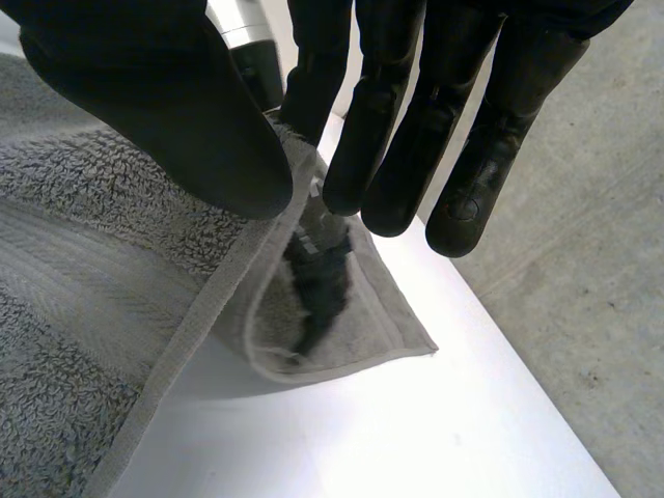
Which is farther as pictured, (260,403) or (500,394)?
(500,394)

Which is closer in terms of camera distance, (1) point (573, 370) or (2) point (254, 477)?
(2) point (254, 477)

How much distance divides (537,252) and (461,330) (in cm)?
23.1

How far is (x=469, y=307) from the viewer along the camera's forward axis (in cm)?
70.2

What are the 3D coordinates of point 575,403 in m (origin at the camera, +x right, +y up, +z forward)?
(0.396, -0.253, 0.649)

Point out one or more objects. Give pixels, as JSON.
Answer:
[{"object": "towel", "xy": [94, 218]}]

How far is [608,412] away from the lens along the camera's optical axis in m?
0.618

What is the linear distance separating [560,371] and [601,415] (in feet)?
0.260

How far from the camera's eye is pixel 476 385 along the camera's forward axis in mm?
521

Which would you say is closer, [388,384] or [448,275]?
[388,384]

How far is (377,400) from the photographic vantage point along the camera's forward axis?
1.214 feet

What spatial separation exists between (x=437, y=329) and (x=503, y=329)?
0.833 feet

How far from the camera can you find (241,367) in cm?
29.2

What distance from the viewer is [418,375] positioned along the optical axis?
443 millimetres

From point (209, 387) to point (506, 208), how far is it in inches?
26.09

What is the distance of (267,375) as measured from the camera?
30.5 centimetres

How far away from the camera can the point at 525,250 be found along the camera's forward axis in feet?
2.393

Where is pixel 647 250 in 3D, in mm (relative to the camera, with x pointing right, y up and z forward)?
(482, -8, 611)
